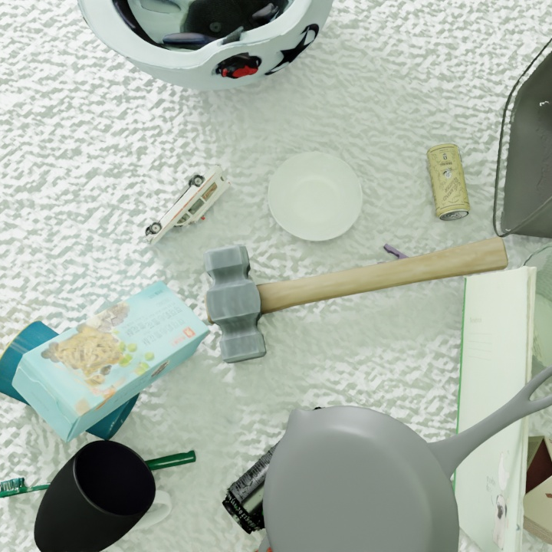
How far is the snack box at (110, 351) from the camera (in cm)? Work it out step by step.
Endpoints: (33, 409), (184, 302)
Real size ≈ 17.5 cm
Size in pixels = √((184 − 33)² + (409 − 302)²) = 185 px
Focal length ≈ 700 px
Distance from the camera = focal length × real size ÷ size in pixels = 700 × 17.5 ÷ 185 = 66.2 cm
